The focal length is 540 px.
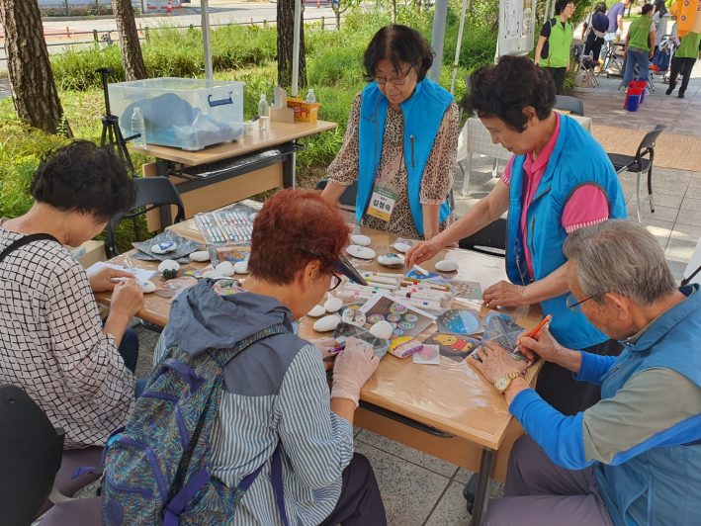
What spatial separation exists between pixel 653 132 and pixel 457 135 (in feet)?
11.0

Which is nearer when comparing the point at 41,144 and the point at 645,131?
the point at 41,144

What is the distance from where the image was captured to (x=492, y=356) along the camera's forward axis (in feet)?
5.69

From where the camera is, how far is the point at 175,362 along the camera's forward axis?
1157 mm

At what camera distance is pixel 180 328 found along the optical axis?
1211 mm

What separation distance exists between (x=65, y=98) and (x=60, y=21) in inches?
577

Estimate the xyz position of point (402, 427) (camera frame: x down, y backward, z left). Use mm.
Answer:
(578, -1914, -184)

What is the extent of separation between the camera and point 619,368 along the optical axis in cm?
156

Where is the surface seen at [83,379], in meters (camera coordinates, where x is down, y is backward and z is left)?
(0.35, -1.63, 0.80)

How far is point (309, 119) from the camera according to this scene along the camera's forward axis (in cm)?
498

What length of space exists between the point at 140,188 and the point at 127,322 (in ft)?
4.64

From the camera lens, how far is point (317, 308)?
6.54 ft

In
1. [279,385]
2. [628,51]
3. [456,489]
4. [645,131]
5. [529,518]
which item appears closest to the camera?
[279,385]

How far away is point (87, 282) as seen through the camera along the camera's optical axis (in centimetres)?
163

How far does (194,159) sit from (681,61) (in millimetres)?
11326

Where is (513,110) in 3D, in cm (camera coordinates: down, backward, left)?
(-53, -188, -56)

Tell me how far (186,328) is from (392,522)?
1.47 meters

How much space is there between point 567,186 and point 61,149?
168 centimetres

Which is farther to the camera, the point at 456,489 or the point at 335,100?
the point at 335,100

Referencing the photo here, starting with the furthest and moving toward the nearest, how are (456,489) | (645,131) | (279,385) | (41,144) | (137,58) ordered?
(645,131) > (137,58) > (41,144) > (456,489) > (279,385)

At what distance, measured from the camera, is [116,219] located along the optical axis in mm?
2914

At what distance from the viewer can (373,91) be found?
103 inches
